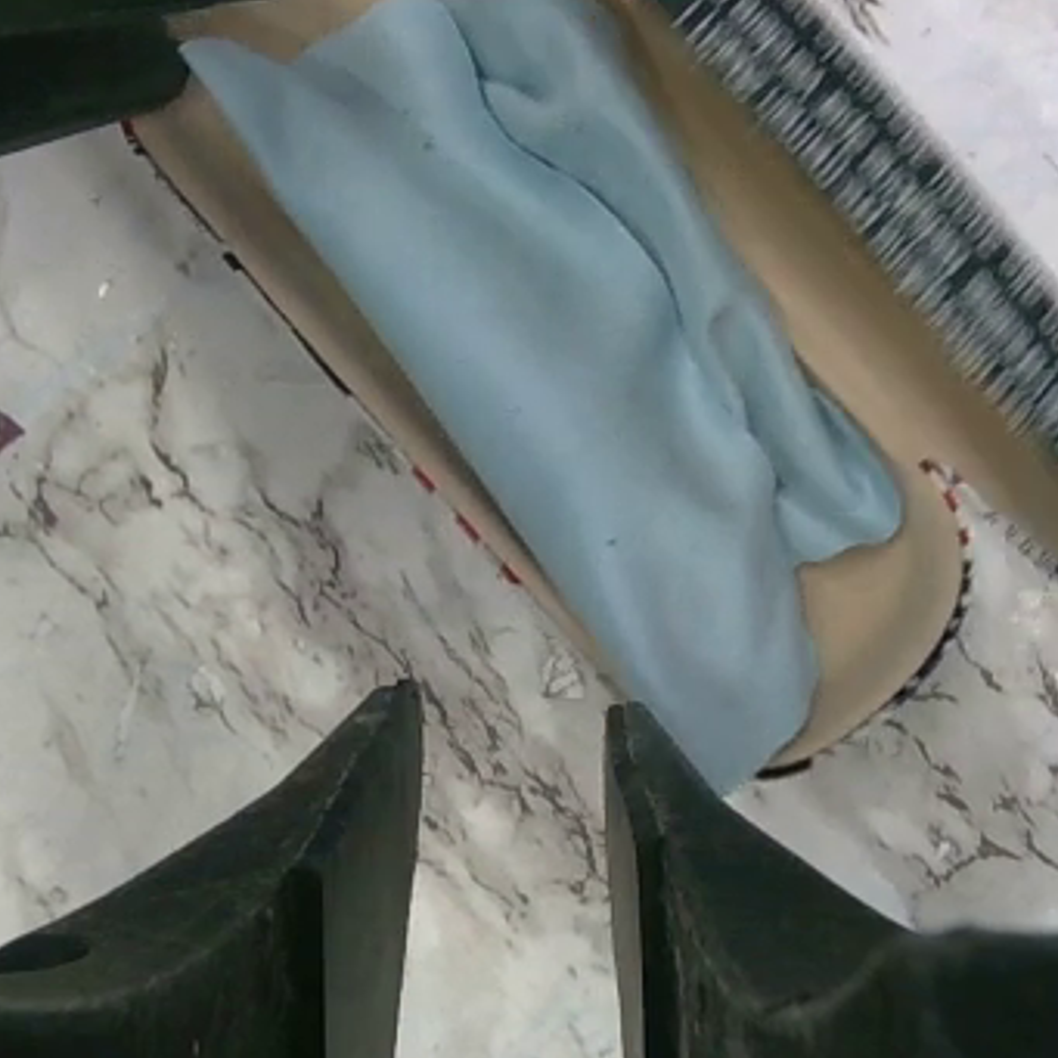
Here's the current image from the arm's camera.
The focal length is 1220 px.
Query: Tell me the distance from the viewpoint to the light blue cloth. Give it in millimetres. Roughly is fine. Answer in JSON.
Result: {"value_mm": 179}
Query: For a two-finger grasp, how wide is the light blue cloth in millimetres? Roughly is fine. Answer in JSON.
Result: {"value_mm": 49}
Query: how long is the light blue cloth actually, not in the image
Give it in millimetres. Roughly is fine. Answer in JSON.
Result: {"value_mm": 111}
